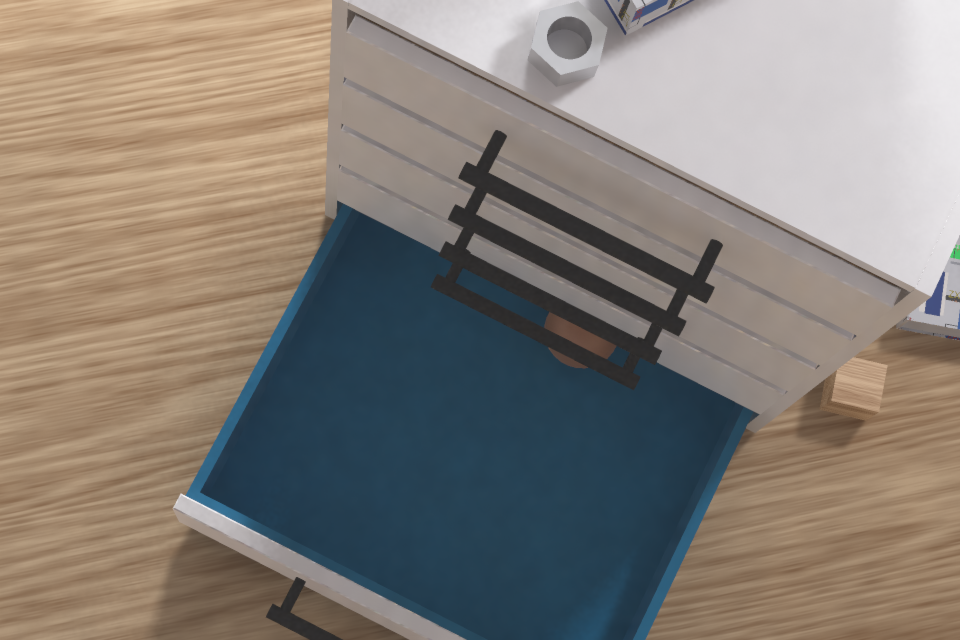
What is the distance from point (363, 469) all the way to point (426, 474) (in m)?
0.047

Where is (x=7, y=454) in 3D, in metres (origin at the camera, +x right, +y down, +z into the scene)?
(-0.352, 0.100, 1.550)

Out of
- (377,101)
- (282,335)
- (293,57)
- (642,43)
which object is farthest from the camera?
(293,57)

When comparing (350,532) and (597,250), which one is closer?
(597,250)

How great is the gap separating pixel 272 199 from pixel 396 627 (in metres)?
0.350

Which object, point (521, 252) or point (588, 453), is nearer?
point (521, 252)

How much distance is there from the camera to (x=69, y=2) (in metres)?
1.630

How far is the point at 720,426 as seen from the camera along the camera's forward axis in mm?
1586

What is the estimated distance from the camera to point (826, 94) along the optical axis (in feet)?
3.842

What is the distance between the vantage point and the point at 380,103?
1.257 meters

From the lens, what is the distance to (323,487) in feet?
5.088

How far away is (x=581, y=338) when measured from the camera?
1.536 m

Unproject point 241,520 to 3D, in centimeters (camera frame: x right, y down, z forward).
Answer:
(-17.0, 14.3, 147.9)

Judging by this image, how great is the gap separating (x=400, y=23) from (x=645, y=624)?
1.737ft

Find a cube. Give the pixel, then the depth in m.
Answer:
(855,389), 1.575 m

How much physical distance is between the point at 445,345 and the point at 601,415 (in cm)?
13.0

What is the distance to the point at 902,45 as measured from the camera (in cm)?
118.1

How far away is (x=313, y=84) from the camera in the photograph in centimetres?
163.2
